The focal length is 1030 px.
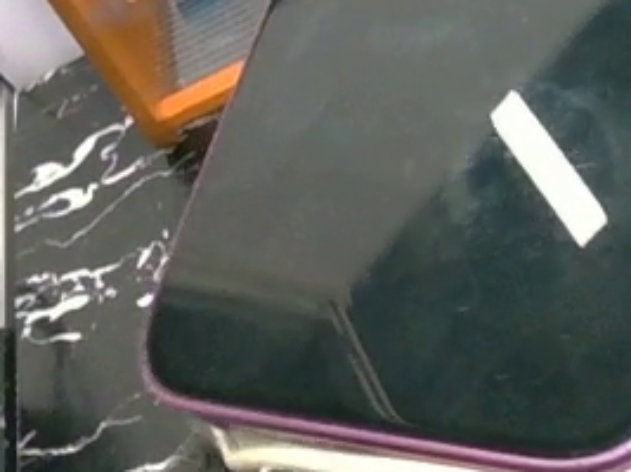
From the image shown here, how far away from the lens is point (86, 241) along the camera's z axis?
1.819 ft

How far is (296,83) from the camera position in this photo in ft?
0.412

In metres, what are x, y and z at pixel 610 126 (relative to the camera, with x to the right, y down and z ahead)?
(0.027, -0.010, 0.095)

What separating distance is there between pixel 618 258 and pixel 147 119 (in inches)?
19.23

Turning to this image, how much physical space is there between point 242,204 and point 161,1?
568 mm

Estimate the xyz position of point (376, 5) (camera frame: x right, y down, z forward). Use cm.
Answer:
(0.7, -2.7, 12.3)

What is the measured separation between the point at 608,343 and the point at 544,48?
0.035 metres

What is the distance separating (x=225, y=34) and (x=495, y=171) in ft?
1.728

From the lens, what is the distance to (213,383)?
0.358 ft

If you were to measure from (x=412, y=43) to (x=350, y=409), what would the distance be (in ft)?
0.143

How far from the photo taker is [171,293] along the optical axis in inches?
4.74

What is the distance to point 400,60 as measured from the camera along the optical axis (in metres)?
0.116

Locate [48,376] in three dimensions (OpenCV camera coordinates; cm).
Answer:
(-12.8, 6.8, 49.1)

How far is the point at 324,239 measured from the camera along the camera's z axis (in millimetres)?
110

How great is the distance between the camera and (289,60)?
0.421 ft

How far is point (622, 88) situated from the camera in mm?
96

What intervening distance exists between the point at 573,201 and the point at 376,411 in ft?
0.086

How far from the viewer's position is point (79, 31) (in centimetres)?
51.8
